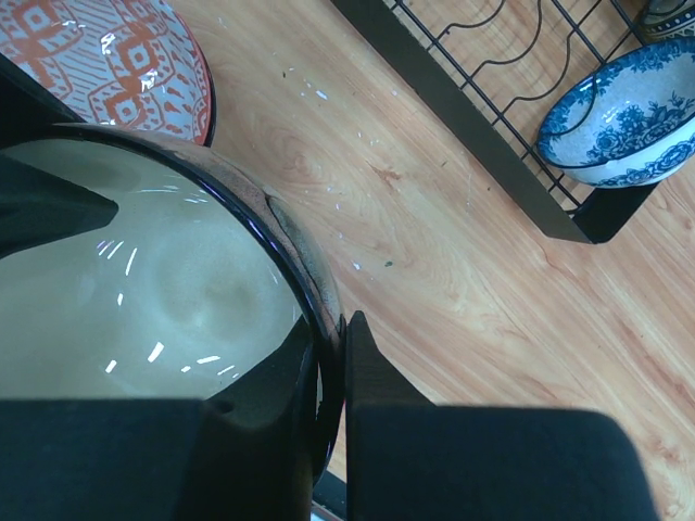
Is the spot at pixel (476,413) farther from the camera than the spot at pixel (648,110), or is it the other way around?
The spot at pixel (648,110)
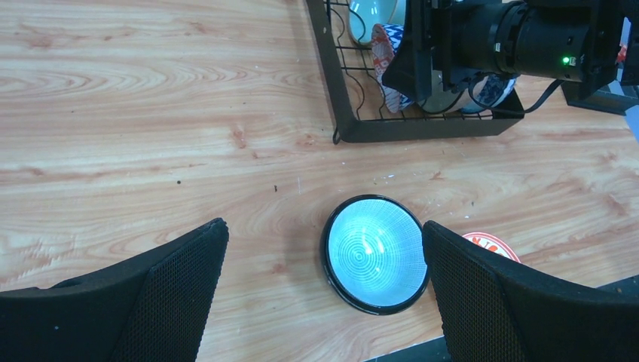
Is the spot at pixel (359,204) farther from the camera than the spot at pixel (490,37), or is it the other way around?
The spot at pixel (359,204)
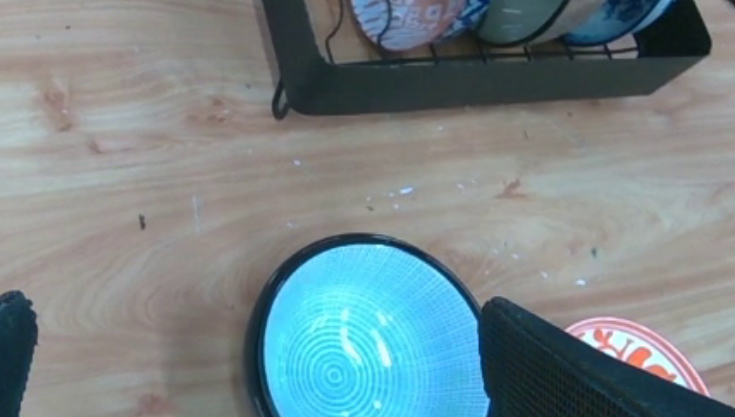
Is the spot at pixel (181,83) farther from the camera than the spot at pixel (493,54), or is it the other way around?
The spot at pixel (493,54)
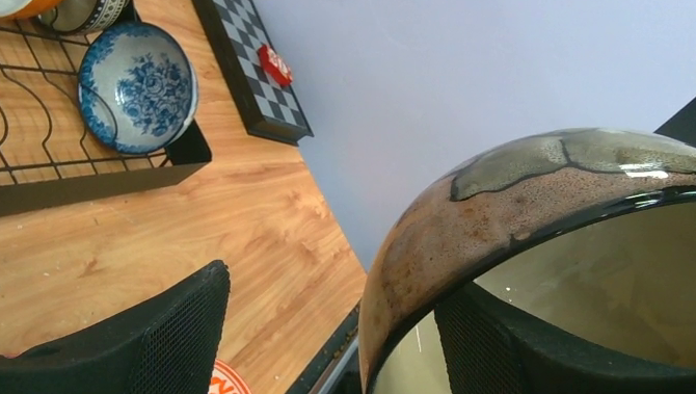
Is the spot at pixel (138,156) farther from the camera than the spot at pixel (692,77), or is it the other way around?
The spot at pixel (692,77)
